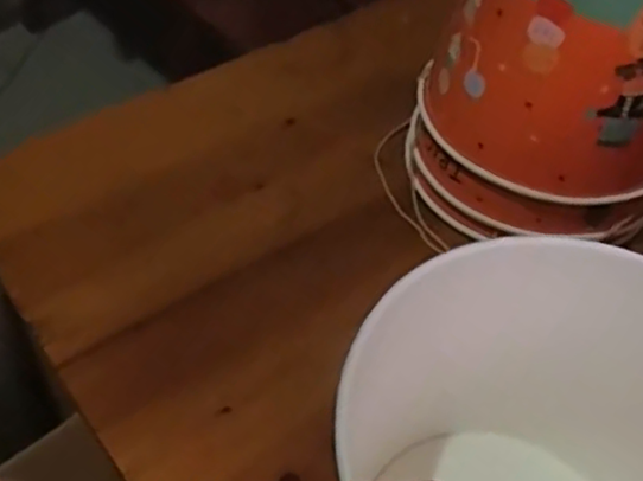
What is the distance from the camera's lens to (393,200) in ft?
1.619

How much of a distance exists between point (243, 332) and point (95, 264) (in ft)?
0.324

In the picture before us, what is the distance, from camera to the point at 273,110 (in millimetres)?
532

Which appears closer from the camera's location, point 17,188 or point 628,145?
point 628,145

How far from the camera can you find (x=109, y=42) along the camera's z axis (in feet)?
5.302

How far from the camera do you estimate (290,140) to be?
20.52 inches

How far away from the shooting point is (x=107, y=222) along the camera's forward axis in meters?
0.459

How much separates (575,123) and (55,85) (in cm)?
140.7

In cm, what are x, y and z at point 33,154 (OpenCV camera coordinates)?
(-18.4, -5.5, 48.2)

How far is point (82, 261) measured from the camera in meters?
0.444

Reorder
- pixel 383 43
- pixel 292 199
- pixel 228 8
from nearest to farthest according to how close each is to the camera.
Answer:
pixel 292 199
pixel 383 43
pixel 228 8

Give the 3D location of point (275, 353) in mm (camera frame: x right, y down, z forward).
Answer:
(-25, 61, 418)

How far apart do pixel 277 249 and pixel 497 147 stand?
5.57 inches

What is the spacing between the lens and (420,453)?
1.232 feet

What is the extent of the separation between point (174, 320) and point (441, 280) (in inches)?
7.25

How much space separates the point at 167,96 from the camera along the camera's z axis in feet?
1.710

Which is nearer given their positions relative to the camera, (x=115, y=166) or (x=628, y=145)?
(x=628, y=145)

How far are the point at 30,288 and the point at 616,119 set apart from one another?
330 millimetres

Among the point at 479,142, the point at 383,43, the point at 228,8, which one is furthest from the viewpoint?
the point at 228,8

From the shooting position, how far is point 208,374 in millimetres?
400

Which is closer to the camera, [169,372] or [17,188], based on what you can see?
[169,372]

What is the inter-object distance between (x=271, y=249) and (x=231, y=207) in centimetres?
3.8

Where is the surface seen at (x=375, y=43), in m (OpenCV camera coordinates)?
(0.042, -0.156, 0.599)
